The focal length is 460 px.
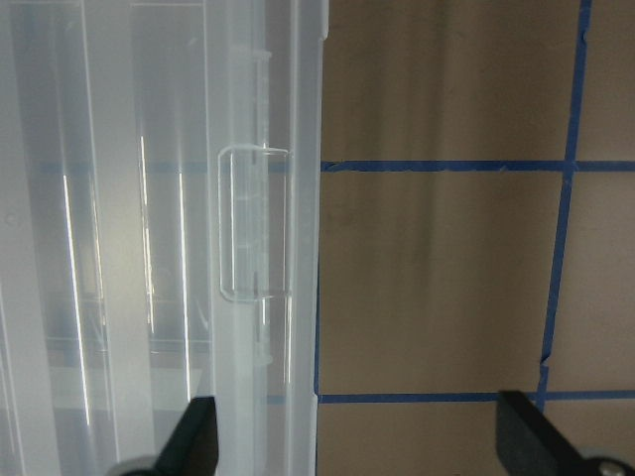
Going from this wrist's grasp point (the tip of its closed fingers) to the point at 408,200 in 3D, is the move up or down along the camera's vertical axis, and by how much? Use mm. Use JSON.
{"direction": "up", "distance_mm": 93}

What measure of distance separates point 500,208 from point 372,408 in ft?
0.793

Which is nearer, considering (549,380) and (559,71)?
(559,71)

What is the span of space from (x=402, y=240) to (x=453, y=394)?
0.177 meters

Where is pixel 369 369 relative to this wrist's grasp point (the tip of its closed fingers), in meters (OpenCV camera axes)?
(0.040, 0.078, 0.315)

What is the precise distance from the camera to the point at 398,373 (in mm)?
477

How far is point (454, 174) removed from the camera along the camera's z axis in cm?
43.0

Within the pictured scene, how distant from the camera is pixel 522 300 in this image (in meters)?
0.460

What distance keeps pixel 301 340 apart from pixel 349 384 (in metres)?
0.207

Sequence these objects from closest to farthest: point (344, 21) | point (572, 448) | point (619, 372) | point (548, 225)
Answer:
point (572, 448) → point (344, 21) → point (548, 225) → point (619, 372)

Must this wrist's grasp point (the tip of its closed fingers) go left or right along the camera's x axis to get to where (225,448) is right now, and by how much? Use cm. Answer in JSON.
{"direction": "left", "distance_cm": 8.2}

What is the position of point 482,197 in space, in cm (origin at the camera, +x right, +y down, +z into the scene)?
(15.4, -3.8, 43.6)

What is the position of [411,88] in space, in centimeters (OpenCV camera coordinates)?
(8.2, -13.3, 41.1)

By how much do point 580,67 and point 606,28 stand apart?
0.127 ft

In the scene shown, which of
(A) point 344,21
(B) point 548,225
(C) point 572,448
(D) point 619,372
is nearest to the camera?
(C) point 572,448

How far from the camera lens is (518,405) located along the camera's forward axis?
0.435 feet

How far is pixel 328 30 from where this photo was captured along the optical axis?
15.74 inches

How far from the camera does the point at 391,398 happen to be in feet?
1.585

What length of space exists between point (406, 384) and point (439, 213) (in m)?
0.182

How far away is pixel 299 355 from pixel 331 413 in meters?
0.217

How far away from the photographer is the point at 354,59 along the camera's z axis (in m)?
0.405

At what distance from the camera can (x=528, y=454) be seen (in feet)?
0.403

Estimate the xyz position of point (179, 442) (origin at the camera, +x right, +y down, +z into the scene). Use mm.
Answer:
(-36, 52, 117)

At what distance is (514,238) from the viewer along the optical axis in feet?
1.461

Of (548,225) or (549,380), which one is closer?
(548,225)

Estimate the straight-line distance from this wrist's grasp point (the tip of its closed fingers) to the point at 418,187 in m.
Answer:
0.303

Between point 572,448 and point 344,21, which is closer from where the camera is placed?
point 572,448
